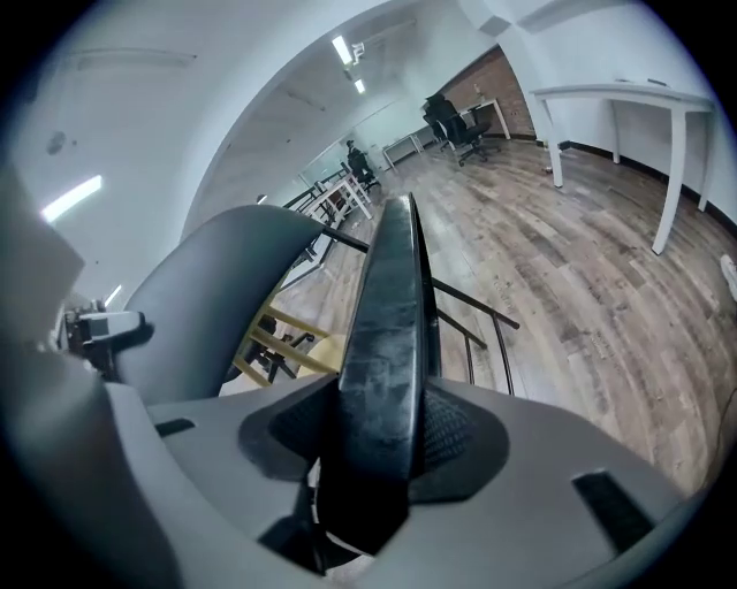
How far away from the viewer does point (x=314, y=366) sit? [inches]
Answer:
~19.6 in
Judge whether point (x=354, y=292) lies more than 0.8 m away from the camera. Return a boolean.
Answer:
True
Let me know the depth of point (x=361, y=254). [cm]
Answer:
~204.3 cm
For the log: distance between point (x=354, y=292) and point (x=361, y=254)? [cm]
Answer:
~64.8 cm
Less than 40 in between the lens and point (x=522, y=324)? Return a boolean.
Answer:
True
